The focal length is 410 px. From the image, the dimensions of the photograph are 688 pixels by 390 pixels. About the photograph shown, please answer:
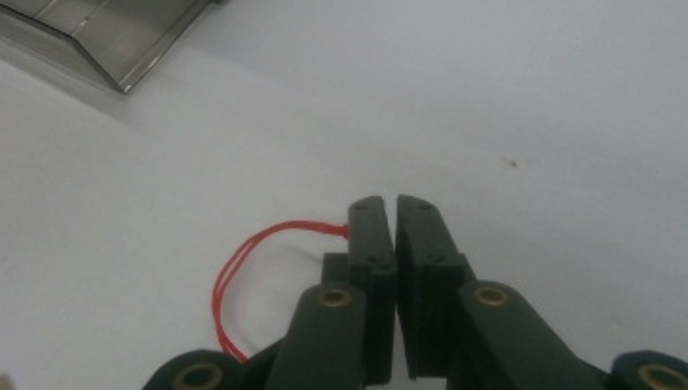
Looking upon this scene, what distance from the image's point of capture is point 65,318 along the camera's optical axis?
135 millimetres

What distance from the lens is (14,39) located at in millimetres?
194

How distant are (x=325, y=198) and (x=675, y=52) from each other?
0.144 meters

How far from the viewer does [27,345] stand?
0.132 meters

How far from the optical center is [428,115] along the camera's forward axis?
0.154 metres

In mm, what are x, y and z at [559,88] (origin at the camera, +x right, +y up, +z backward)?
(81, 40, -153)

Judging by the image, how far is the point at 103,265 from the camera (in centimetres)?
14.2

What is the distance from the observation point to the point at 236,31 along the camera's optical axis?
0.614 ft

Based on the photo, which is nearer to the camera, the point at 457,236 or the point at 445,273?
the point at 445,273

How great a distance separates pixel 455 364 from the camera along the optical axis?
72mm

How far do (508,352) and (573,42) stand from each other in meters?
0.151

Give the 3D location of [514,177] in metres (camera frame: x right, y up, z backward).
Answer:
(0.058, 0.006, -0.138)

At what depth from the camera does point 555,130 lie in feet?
0.476

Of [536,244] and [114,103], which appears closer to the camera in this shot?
[536,244]

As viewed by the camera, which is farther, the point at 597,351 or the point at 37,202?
the point at 37,202

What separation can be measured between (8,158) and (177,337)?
0.110 meters

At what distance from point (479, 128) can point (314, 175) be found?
6.2 centimetres

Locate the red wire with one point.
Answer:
(236, 267)
